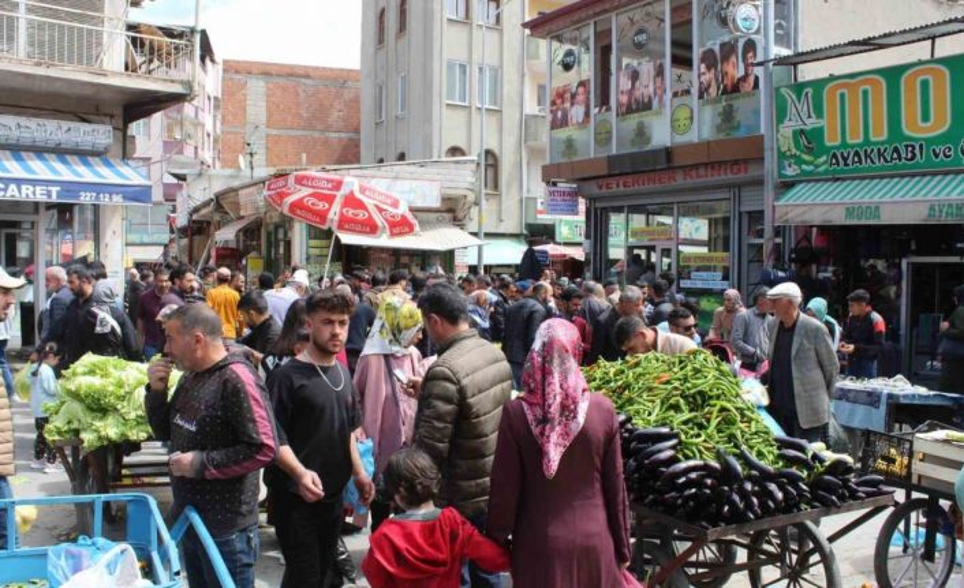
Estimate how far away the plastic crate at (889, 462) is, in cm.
507.4
